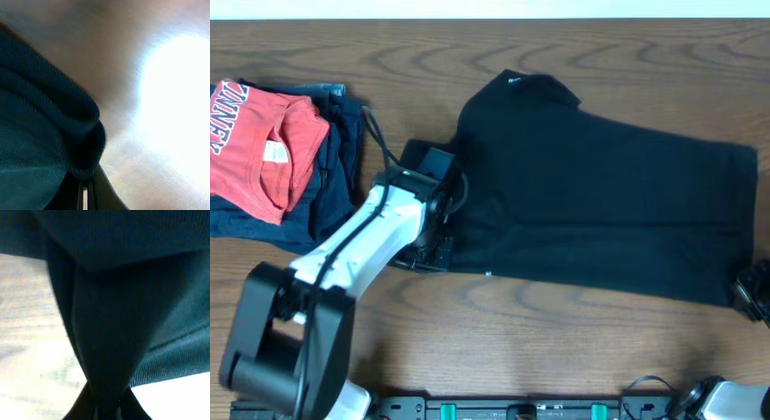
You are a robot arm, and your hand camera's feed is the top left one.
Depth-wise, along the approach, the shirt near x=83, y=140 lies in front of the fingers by 0.7 centimetres.
